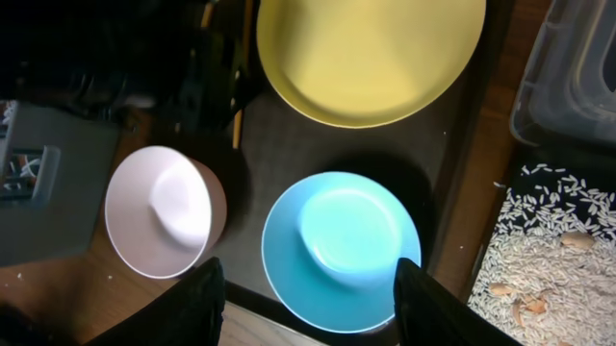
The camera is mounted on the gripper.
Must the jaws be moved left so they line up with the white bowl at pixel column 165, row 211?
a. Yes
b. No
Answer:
a. Yes
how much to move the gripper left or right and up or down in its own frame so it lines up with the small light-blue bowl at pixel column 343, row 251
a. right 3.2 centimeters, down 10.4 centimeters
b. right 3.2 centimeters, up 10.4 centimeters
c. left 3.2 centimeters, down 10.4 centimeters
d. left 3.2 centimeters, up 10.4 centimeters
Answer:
a. right 3.2 centimeters, down 10.4 centimeters
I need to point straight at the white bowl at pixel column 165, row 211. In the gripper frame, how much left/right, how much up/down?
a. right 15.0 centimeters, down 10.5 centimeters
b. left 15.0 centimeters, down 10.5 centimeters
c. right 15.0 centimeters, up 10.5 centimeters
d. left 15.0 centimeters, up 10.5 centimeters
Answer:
b. left 15.0 centimeters, down 10.5 centimeters
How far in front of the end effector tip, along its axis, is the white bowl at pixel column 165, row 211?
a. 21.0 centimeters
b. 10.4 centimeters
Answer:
a. 21.0 centimeters
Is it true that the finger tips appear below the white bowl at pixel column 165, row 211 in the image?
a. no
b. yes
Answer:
b. yes
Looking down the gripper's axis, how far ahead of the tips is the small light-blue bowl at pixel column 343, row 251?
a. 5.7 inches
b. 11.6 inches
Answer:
a. 5.7 inches
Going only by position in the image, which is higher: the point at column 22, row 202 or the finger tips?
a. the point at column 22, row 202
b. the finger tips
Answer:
a. the point at column 22, row 202
